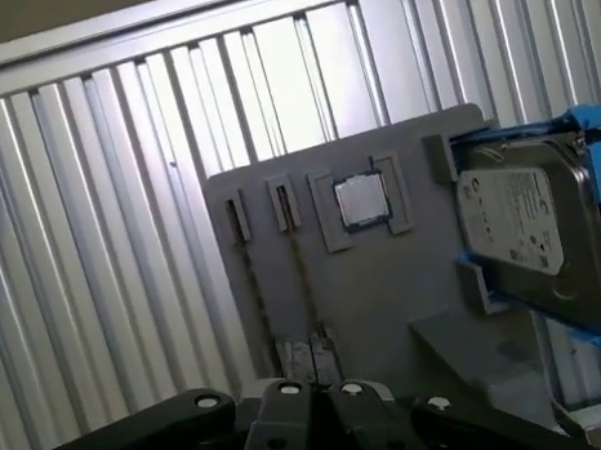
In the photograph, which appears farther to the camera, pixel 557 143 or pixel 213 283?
pixel 213 283

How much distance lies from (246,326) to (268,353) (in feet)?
0.09

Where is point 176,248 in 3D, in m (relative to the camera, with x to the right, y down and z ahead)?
(-0.091, 0.017, 0.370)

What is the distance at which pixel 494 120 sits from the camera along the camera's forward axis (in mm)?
378

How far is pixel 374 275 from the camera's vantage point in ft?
1.23

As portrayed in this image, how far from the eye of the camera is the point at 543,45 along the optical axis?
1.238ft

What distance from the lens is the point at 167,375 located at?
37.7cm

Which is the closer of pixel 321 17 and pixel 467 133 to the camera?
pixel 467 133

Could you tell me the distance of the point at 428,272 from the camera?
37.9cm

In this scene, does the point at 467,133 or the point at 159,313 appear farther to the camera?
the point at 159,313

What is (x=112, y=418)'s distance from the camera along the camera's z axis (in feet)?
1.19

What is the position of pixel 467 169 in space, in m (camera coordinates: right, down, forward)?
(0.108, -0.036, 0.337)

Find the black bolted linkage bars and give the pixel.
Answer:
(310, 427)

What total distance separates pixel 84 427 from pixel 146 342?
7.7 cm

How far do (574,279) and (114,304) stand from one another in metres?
0.30

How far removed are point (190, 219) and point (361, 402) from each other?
0.901ft

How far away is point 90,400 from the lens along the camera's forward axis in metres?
0.38

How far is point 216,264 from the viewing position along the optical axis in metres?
0.37
